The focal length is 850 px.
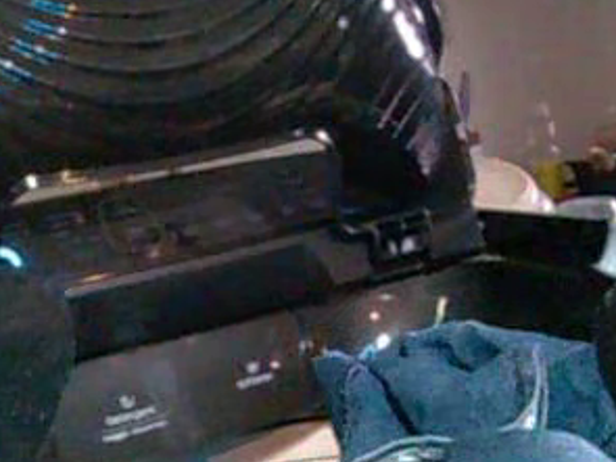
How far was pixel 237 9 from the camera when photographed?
52.1cm

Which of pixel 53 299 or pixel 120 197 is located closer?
pixel 53 299

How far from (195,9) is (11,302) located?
1.475 ft

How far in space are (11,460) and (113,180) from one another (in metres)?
0.436

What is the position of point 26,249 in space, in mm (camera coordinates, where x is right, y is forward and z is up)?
(-170, 505, -12)

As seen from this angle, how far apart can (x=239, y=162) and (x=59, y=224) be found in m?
0.119

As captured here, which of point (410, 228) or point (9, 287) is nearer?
point (9, 287)

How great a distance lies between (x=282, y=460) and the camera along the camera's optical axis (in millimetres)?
611

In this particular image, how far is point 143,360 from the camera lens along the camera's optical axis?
55.1cm

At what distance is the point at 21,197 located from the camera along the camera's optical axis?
0.484 m

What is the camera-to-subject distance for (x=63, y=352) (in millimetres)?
97

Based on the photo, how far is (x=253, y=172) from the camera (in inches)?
21.92

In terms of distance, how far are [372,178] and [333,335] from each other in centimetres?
11.5

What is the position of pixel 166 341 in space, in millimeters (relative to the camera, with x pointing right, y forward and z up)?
(-94, 558, -73)

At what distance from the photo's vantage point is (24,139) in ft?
1.550

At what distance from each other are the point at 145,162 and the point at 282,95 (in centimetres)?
9.8

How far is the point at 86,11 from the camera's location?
48.4cm

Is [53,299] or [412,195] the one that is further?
[412,195]

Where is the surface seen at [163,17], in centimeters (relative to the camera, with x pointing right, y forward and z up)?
(-8.6, 50.2, 12.7)

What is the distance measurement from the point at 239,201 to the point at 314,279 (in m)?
0.081

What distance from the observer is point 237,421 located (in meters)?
0.591
